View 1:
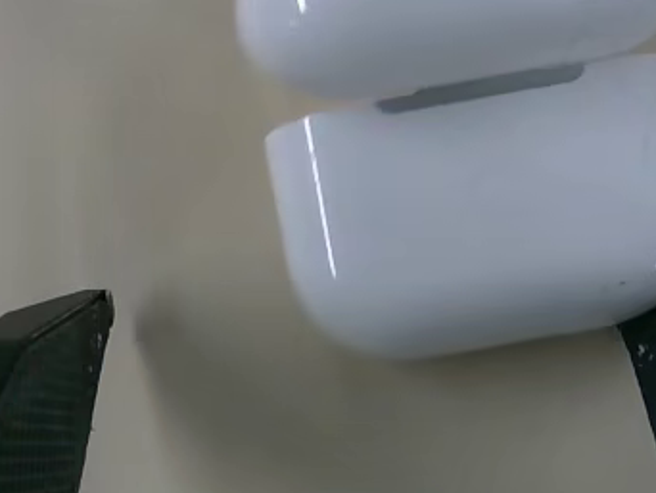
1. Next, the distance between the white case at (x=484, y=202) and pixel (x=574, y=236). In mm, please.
around 11 mm
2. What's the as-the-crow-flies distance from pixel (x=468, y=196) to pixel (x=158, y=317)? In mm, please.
around 50 mm
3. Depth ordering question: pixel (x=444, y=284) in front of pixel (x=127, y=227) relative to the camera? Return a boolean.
true
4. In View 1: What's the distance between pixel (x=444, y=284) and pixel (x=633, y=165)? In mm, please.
around 25 mm
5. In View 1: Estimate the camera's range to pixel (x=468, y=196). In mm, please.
around 85 mm
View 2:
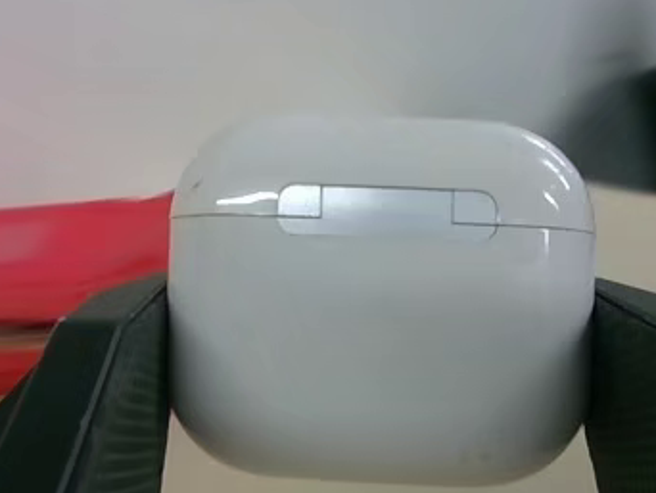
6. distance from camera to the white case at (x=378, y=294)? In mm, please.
around 87 mm
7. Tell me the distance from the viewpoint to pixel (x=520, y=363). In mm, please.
around 87 mm
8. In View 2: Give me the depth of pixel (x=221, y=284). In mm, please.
around 89 mm
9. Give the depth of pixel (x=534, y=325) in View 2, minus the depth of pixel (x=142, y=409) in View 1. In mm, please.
-22 mm
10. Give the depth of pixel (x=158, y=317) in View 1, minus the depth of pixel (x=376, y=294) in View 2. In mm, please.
23 mm
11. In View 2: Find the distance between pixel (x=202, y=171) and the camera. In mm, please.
around 92 mm
